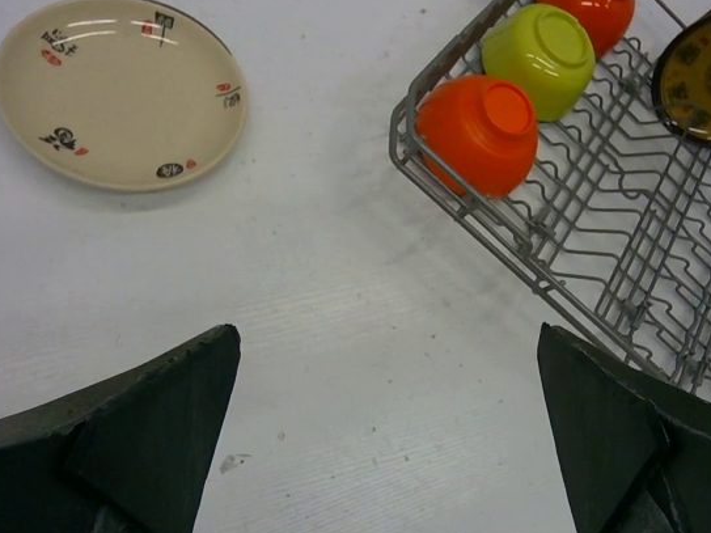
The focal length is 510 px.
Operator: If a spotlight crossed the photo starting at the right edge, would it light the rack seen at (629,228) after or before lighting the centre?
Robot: before
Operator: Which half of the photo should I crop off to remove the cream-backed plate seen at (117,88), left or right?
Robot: left
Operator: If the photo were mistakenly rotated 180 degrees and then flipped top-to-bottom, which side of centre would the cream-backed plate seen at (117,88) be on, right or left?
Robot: right
